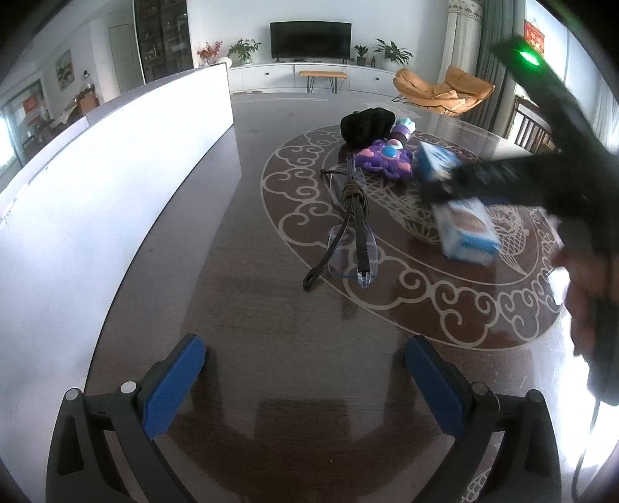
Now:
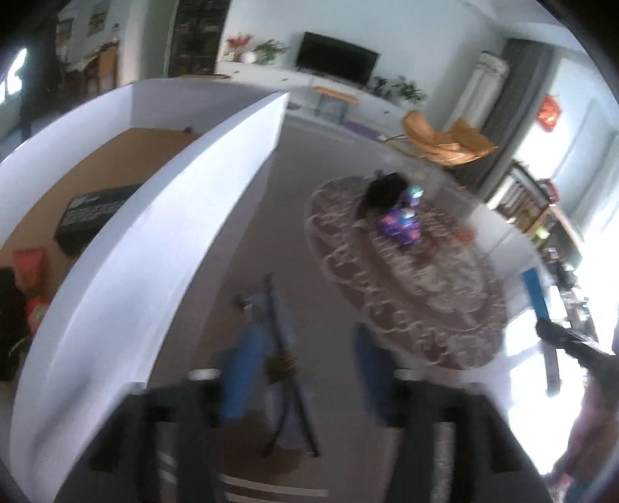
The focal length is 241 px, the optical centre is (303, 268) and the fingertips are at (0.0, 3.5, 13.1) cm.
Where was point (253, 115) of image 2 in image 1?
[160, 89]
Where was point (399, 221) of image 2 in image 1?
[383, 153]
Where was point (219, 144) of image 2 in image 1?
[104, 127]
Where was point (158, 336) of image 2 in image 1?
[85, 354]
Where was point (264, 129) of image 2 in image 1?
[203, 103]
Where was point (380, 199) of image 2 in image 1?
[354, 135]
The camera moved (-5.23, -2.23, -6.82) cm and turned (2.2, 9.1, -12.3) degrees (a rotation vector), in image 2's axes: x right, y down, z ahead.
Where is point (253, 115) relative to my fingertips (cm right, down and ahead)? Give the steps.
Match in image 1: (160, 89)
Lens distortion: too large to triangulate
Estimated depth ≈ 18.9 cm
Right of the camera ≈ -4.6 cm
Down from the camera ≈ -14.3 cm
Offset = (right, down, depth) − fingertips = (-4.6, -14.3, 18.9) − (0.0, 3.5, 13.1) = (-4.6, -17.8, 5.8) cm
Between the fingers? no
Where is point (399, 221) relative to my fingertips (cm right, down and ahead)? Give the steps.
Match in image 1: (383, 153)
Lens distortion: too large to triangulate
Estimated depth ≈ 27.1 cm
Right of the camera ≈ 11.6 cm
Down from the camera ≈ -5.7 cm
Offset = (right, down, depth) − fingertips = (11.6, -5.7, 27.1) − (0.0, 3.5, 13.1) = (11.6, -9.2, 14.0) cm
Between the fingers? no
